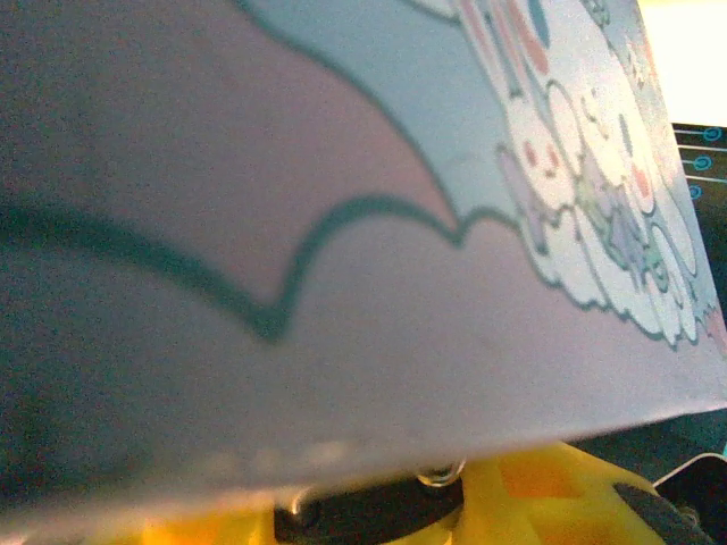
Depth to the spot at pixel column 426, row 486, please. 0.061 m or so.
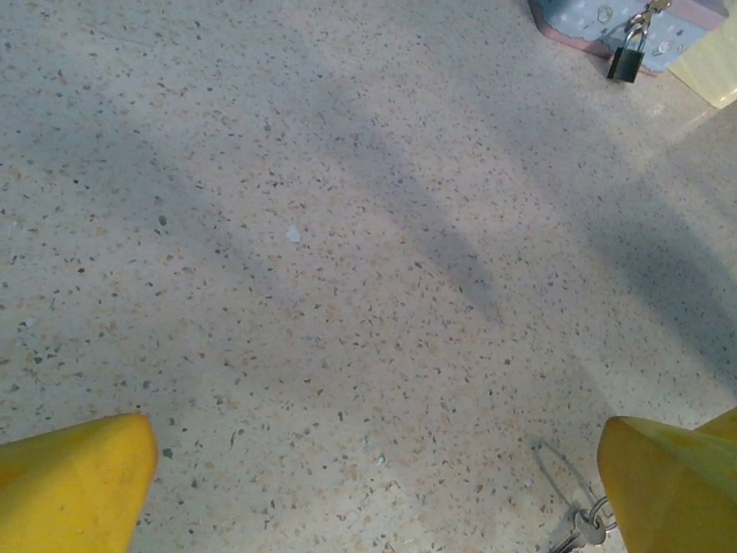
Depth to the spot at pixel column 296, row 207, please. 0.244 m or so.
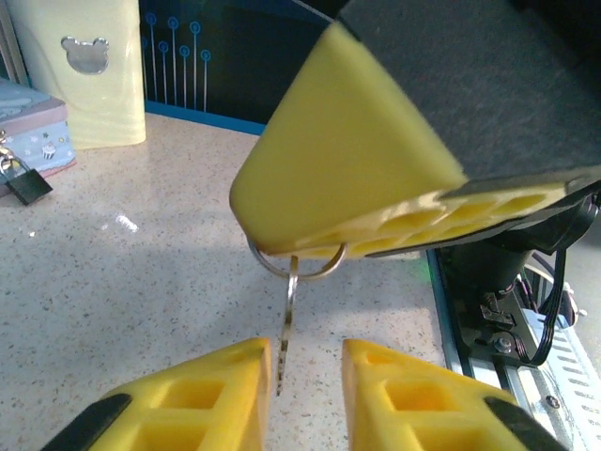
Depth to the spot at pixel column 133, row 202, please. 0.404 m or so.
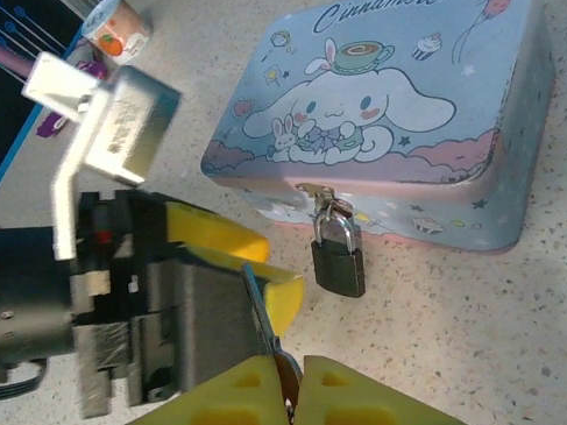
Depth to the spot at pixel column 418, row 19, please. 0.234 m or so.
